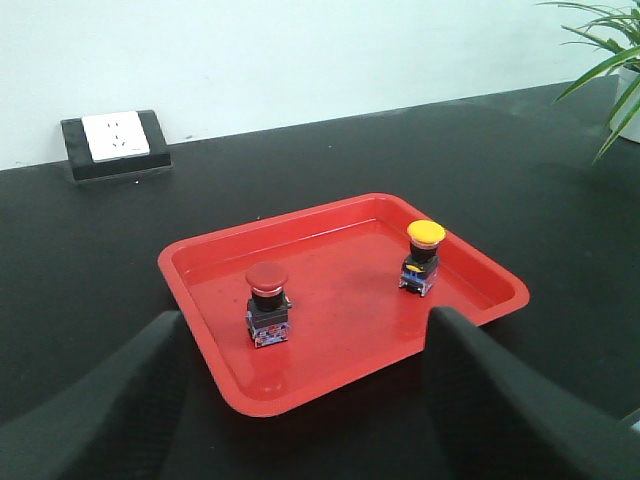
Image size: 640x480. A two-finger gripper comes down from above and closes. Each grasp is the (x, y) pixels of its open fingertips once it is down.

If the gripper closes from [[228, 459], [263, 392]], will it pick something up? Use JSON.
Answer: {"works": true}

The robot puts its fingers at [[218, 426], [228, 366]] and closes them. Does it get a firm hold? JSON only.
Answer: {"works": false, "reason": "finger_hits_object"}

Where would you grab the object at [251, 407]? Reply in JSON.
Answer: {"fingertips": [[283, 389], [316, 446]]}

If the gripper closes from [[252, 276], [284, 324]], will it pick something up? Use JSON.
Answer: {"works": true}

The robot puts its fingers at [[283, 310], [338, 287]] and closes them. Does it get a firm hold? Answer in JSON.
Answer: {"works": false, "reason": "finger_hits_object"}

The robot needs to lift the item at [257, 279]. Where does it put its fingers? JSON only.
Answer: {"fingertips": [[240, 317], [299, 292]]}

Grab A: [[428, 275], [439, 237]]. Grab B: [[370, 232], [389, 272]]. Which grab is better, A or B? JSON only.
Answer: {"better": "A", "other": "misses"}

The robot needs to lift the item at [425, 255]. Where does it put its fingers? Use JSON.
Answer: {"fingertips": [[394, 248], [450, 258]]}

